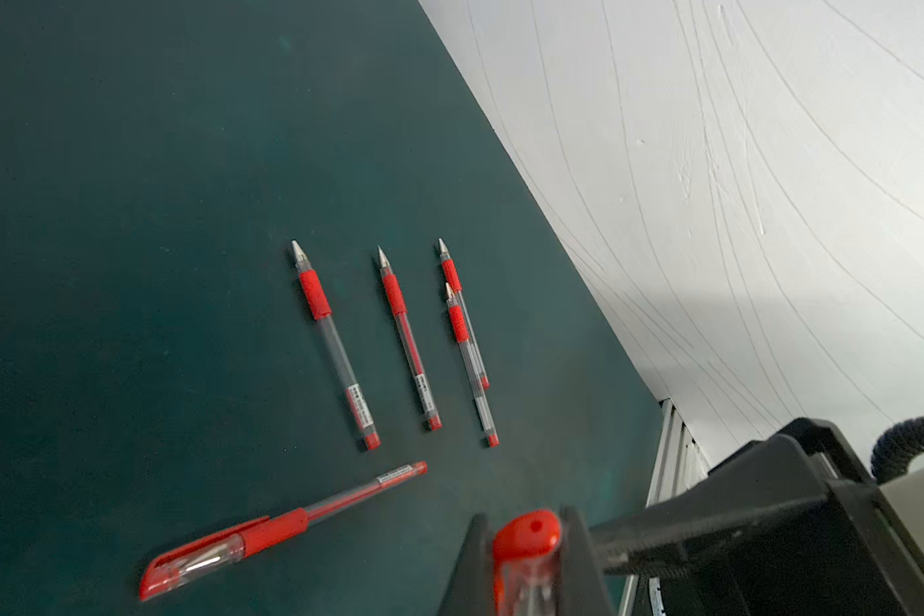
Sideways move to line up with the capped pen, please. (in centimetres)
left by 11.6 cm
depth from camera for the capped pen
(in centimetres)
roughly 21.1 cm
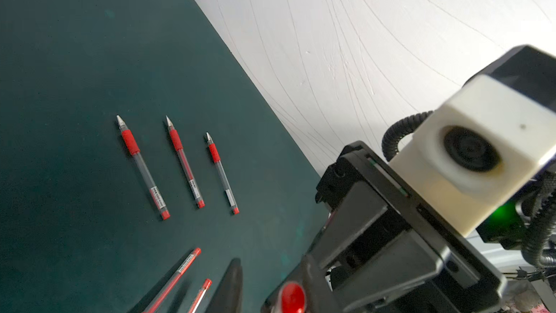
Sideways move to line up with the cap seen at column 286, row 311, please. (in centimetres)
right by 0.5 cm
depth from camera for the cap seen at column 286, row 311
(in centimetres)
roughly 8.5 cm
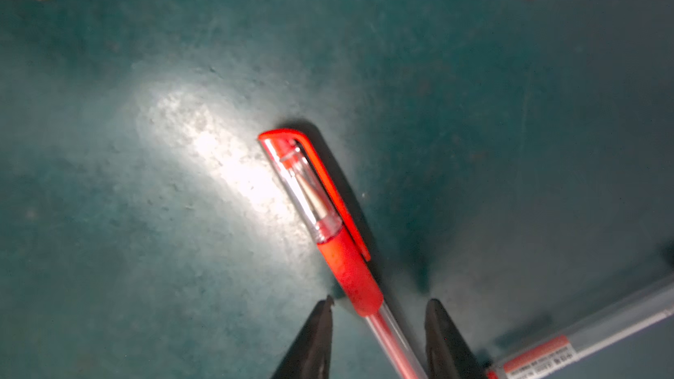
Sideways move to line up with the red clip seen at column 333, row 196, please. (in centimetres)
left by 1.3 cm
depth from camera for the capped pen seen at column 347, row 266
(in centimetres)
roughly 9.2 cm
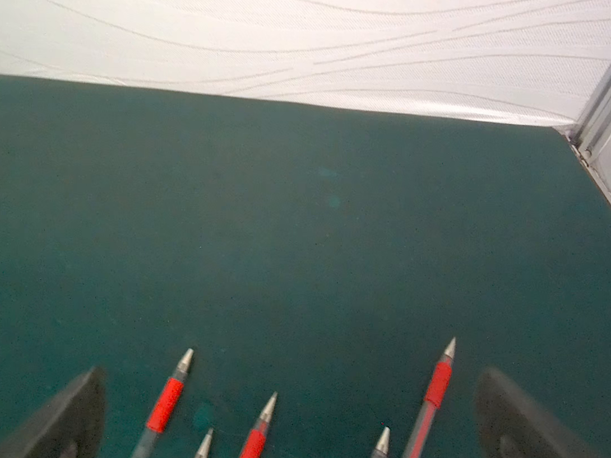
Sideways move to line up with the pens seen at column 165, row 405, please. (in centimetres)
left by 8.1 cm
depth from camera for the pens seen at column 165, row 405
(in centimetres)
roughly 25.9 cm
